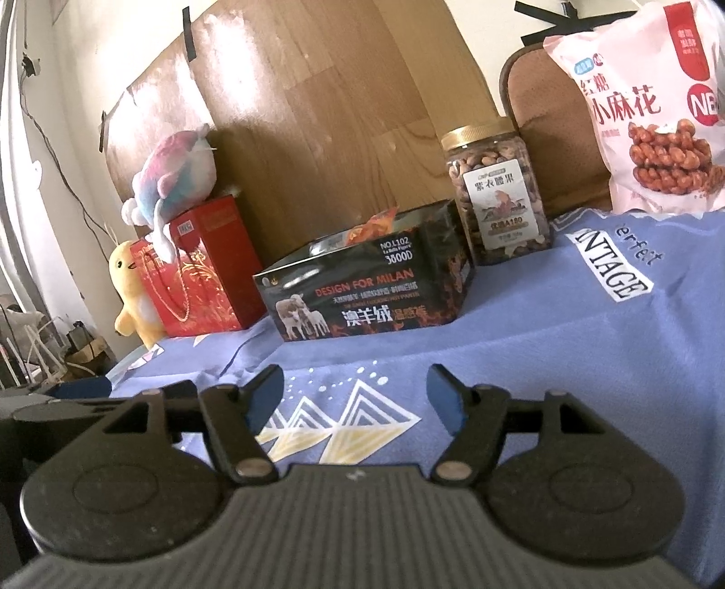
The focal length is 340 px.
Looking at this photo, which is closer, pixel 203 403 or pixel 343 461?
pixel 203 403

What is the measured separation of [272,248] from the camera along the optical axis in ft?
1.85

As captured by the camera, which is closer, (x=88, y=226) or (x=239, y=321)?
(x=239, y=321)

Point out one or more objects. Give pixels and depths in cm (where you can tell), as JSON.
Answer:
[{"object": "nut jar", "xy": [496, 195], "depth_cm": 32.2}, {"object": "pink snack bag", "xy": [653, 113]}]

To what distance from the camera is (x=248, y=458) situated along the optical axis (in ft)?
0.20

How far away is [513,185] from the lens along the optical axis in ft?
1.02

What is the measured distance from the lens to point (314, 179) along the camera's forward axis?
1.603 ft

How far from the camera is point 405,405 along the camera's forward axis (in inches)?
7.78

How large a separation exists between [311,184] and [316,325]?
0.823ft

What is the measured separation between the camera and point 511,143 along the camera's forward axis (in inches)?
12.01

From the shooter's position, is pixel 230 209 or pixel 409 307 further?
pixel 230 209

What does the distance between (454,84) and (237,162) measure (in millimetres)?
362

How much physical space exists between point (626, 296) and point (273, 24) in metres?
0.55

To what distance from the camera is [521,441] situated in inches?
4.71

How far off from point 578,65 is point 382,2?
0.27m

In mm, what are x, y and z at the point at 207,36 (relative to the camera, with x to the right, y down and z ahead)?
(-252, -436, 413)

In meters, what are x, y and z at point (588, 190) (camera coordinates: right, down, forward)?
(0.305, -0.131, 0.348)

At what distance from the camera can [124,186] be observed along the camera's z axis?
0.61 m
